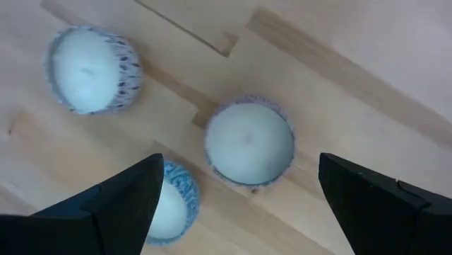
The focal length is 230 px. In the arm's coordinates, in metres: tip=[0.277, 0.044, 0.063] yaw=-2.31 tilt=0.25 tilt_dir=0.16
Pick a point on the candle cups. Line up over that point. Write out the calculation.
Candle cups: pixel (248, 140)
Spot straight below the gripper: (253, 141)
Offset right in the picture ≈ -0.003 m
Offset up in the picture ≈ 0.000 m
Picture right, in the arm's axes = (cos(yaw), sin(yaw)) = (cos(-2.31), sin(-2.31)) = (-0.674, -0.739)
Picture up, in the arm's axes = (-sin(yaw), cos(yaw)) = (0.739, -0.674)
Move = offset right × picture right + offset up × picture up = -0.003 × (-0.674, -0.739) + 0.000 × (0.739, -0.674) = (0.002, 0.002) m
Target = tip + move = (0.277, 0.044) + (0.002, 0.002) = (0.279, 0.046) m
Distance to move = √(0.002² + 0.002²) = 0.003 m
Already lined up (within 0.02 m)? 0.003 < 0.02, so yes
